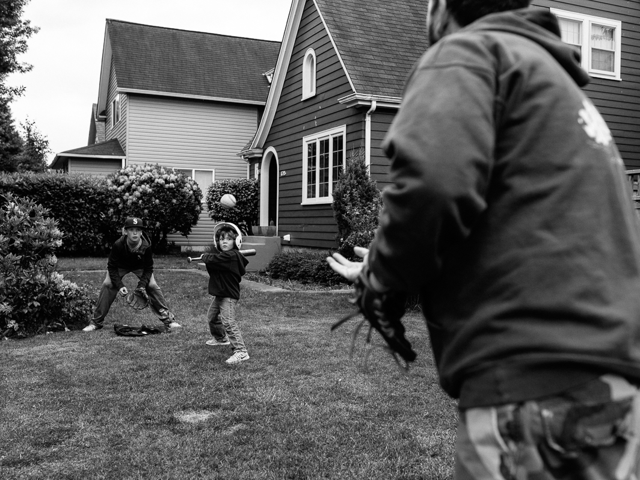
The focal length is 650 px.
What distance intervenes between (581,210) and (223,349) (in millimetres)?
6529

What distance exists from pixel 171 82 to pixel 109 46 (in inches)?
149

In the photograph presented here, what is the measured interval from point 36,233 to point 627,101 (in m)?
14.1

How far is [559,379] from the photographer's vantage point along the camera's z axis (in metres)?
1.39

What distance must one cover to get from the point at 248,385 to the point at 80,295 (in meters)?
4.34

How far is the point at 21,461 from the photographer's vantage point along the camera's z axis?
428 cm

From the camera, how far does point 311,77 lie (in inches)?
671

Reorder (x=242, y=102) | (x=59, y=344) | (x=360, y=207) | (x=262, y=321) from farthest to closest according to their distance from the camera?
(x=242, y=102) > (x=360, y=207) > (x=262, y=321) > (x=59, y=344)

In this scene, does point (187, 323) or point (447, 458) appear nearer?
point (447, 458)

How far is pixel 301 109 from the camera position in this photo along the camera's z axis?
1752 centimetres

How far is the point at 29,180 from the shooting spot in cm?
2004

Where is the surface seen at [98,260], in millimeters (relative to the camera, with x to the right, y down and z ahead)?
(-6312, 591, 18604)

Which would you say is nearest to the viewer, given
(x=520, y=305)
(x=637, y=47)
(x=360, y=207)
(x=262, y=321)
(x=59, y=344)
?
(x=520, y=305)

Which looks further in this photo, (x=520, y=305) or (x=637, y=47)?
(x=637, y=47)

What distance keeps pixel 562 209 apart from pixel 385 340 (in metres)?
0.66

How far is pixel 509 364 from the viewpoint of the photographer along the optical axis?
4.64 feet

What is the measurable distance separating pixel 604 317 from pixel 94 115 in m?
37.2

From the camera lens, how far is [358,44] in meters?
15.3

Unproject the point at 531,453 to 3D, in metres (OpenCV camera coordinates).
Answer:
(0.46, 0.46, 1.40)

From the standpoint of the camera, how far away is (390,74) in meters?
14.8

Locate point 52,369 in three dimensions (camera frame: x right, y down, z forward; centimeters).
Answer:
(-274, 132, 671)

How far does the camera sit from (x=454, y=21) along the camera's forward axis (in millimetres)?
1763

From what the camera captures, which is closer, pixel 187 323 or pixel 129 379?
pixel 129 379
